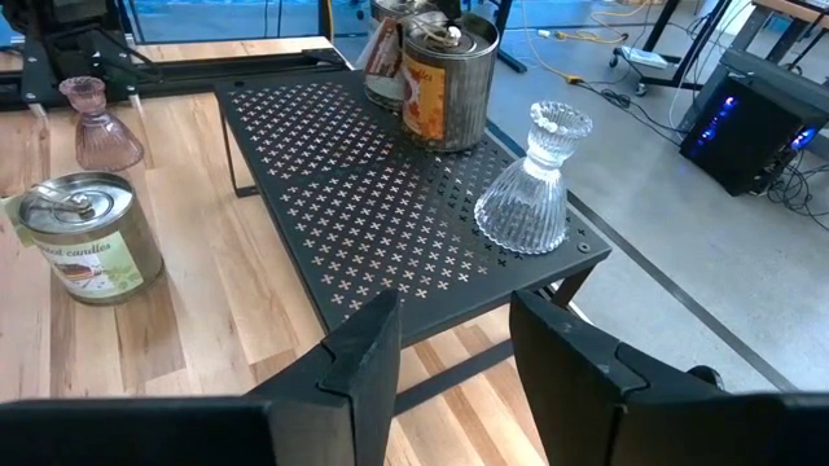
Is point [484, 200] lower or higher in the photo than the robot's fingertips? Point [484, 200] is higher in the photo.
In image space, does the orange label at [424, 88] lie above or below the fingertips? In the frame, the orange label at [424, 88] is above the fingertips.
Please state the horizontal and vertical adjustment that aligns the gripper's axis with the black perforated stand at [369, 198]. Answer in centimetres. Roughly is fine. It's 5 centimetres to the left and 3 centimetres down in the gripper's frame.
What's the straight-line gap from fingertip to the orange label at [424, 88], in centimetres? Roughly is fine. It's 26 centimetres.
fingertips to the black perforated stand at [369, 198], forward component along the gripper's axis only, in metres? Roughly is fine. The black perforated stand at [369, 198]: 0.20 metres.
